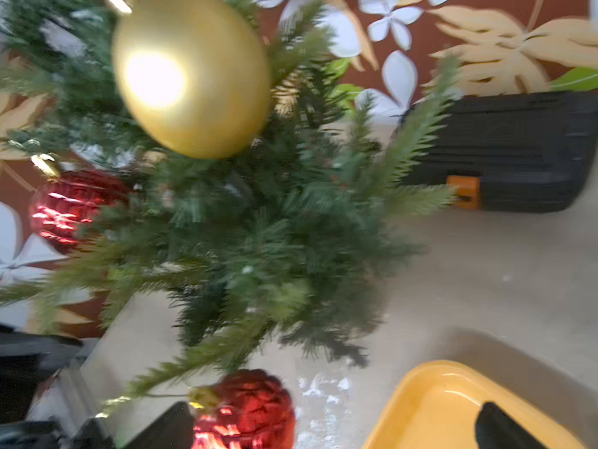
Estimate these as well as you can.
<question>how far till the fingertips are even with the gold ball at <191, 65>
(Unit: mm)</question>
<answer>53</answer>
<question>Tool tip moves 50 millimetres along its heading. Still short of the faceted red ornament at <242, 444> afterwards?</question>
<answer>no</answer>
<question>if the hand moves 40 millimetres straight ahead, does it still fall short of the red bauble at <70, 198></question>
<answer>yes</answer>
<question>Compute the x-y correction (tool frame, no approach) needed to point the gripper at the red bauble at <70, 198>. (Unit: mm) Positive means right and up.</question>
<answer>-149, +42</answer>
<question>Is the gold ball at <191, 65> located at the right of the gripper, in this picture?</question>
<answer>no</answer>
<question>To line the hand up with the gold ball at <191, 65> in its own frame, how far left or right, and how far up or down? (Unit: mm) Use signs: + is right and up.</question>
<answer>-50, +97</answer>
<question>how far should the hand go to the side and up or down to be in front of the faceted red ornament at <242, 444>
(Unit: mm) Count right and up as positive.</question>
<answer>-44, -47</answer>
